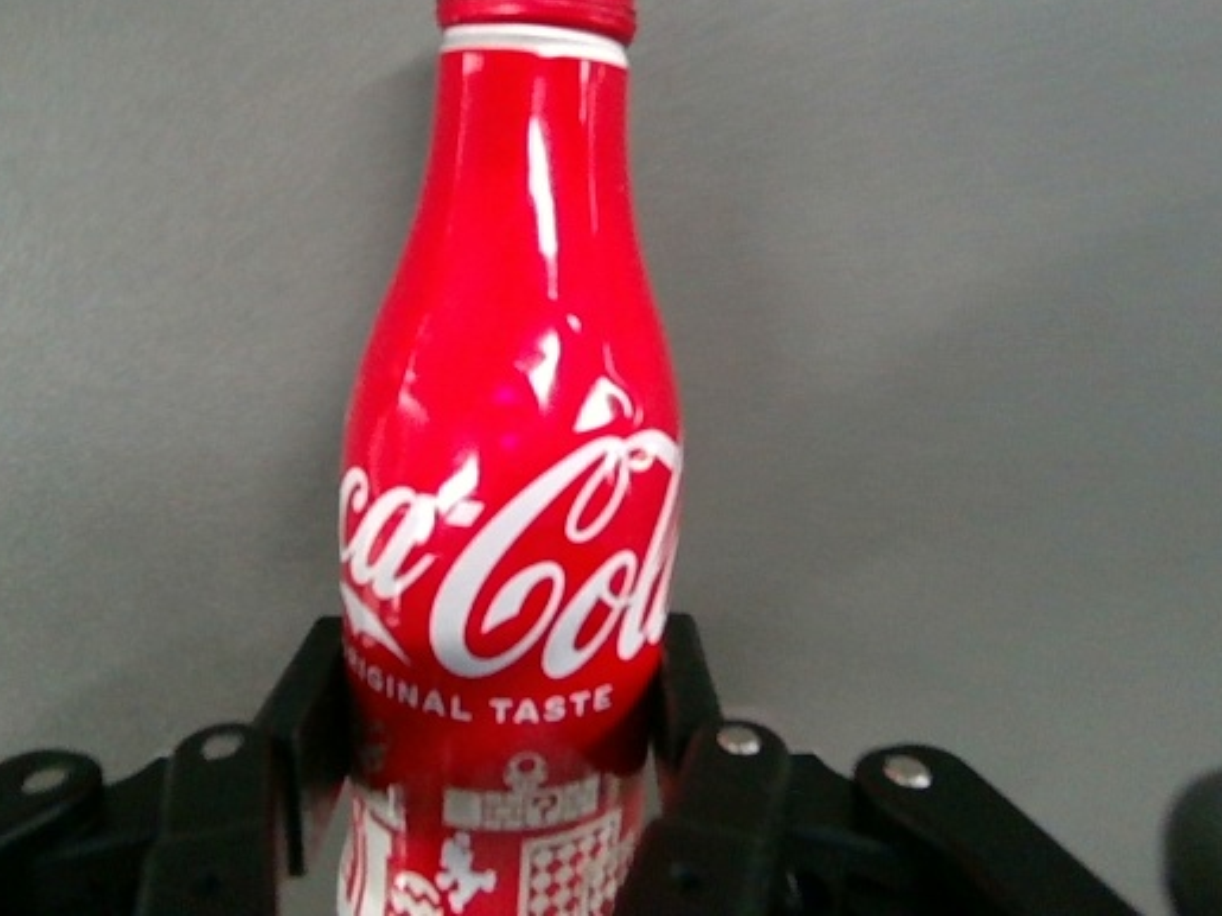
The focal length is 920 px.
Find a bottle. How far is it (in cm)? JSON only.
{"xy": [508, 494], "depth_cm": 11.7}
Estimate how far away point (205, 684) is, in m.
0.193
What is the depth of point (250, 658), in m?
0.193
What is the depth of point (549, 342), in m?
0.119
